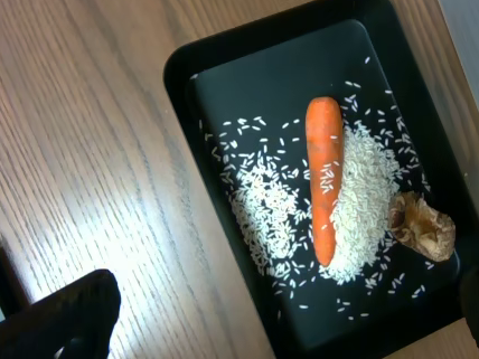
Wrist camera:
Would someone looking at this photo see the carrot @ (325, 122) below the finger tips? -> no
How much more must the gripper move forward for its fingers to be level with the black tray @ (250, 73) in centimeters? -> 23.4cm
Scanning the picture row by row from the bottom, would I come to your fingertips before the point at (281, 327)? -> no
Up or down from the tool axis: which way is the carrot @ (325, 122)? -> down
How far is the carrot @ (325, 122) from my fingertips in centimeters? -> 20.3cm
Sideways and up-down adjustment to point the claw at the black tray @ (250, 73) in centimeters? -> left 3.5cm / up 0.2cm
